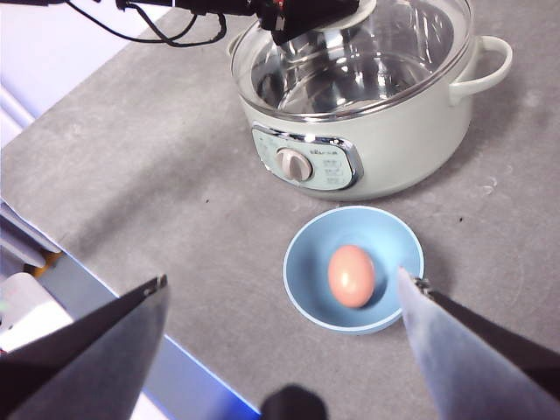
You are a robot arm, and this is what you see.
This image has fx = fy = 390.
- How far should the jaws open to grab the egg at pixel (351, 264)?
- 4cm
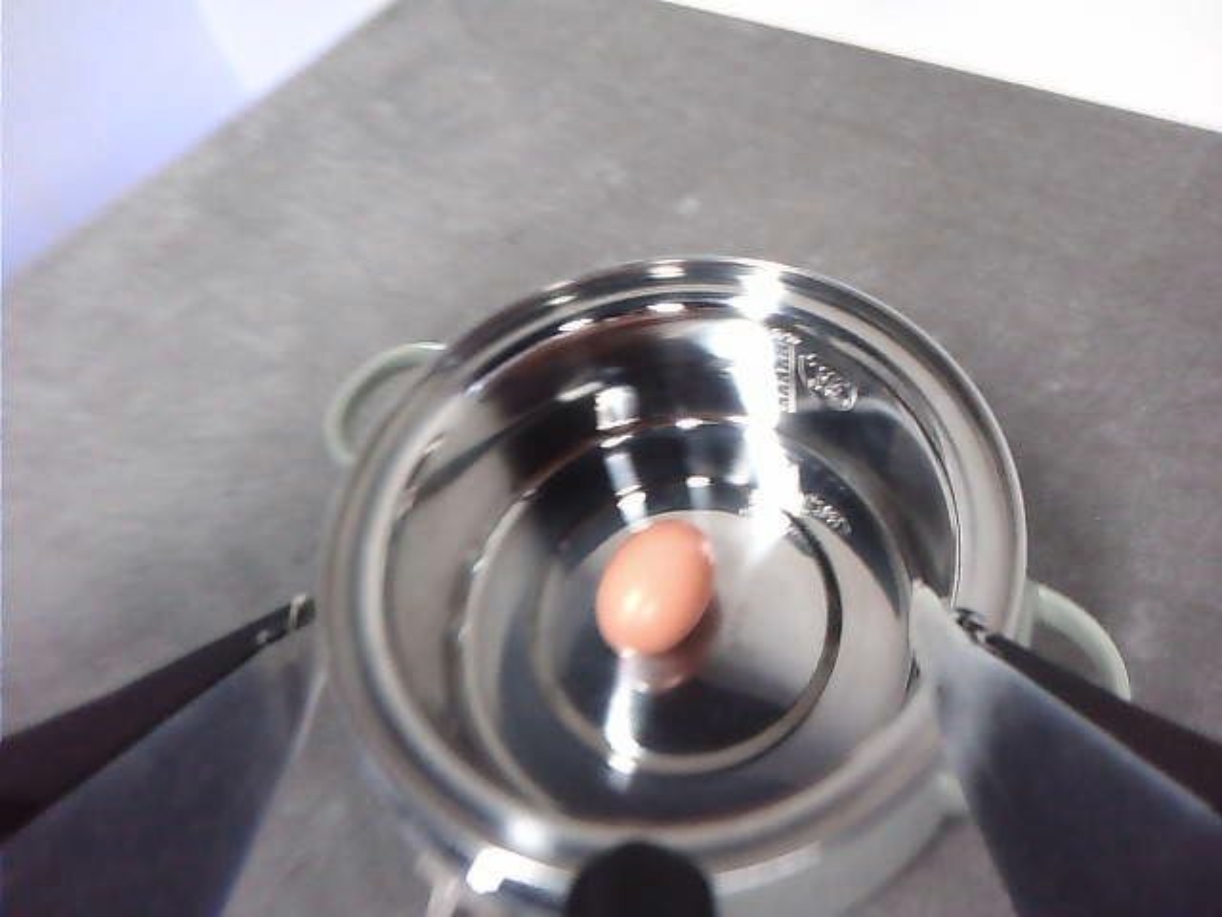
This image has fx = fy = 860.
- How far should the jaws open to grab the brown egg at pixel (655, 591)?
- 4cm
